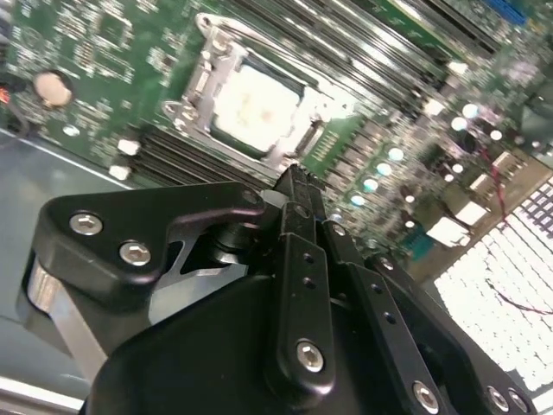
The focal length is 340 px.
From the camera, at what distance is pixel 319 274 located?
8.7 cm

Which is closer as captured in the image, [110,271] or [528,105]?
[110,271]

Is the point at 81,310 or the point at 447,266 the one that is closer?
the point at 81,310

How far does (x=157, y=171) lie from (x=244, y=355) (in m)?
0.196

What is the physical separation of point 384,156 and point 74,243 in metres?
0.203

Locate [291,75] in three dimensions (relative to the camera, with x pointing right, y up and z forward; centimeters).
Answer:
(1.0, 7.6, 19.9)

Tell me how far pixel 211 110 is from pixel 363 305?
161 millimetres

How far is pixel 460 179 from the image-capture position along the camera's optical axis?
23.7 centimetres

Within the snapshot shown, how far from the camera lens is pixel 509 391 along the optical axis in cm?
8.1

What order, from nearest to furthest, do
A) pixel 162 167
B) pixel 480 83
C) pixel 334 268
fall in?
pixel 334 268
pixel 480 83
pixel 162 167

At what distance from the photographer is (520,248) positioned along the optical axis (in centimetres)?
19.4

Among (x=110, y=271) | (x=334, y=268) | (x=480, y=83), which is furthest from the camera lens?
(x=480, y=83)

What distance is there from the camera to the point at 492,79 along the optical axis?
0.202m

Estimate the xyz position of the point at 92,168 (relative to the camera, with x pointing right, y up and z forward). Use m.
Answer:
(-0.125, 0.026, 0.234)

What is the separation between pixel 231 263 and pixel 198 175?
14.3cm

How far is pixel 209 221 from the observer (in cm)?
9.5

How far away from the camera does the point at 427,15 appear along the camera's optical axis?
182mm

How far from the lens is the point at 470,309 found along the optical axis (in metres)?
0.206

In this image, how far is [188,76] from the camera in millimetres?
205

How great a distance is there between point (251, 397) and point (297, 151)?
7.15 inches

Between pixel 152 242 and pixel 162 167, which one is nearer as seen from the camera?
pixel 152 242

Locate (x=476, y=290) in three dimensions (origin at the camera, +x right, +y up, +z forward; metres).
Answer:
(0.123, -0.051, 0.208)

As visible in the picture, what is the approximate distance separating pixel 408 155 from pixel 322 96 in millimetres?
72
